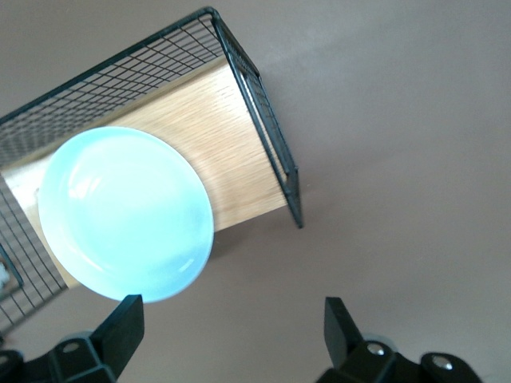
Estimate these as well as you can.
Question: Which way should I jog the tool to line it up with the pale blue plate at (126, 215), left or right?
Answer: Left

Question: what's the forward distance to the pale blue plate from the fingertips along the gripper's axis
Answer: Roughly 165mm

Question: Please report the up or down distance, in the wrist camera image, between the gripper's pointing line and the pale blue plate.
Answer: 17mm up

